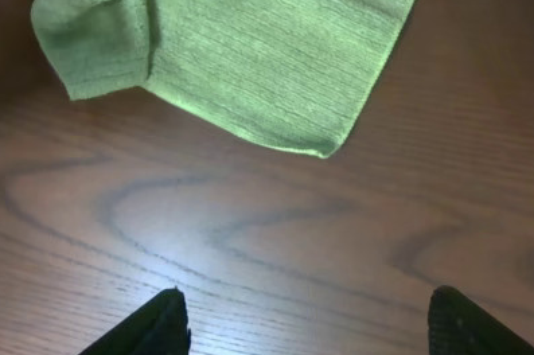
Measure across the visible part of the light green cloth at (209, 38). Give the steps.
True size ≈ 25.1 cm
Edges: (39, 38), (394, 38)
Size in the image = 394 - 39 = 355 px
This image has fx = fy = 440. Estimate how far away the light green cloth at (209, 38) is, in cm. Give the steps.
Distance = focal length * true size / size in the image = 440 * 25.1 / 355 = 31.1 cm
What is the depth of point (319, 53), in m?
0.32
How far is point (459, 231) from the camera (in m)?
0.32
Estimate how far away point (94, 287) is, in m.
0.35
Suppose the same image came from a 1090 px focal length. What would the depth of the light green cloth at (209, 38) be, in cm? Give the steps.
Distance = focal length * true size / size in the image = 1090 * 25.1 / 355 = 77.1 cm
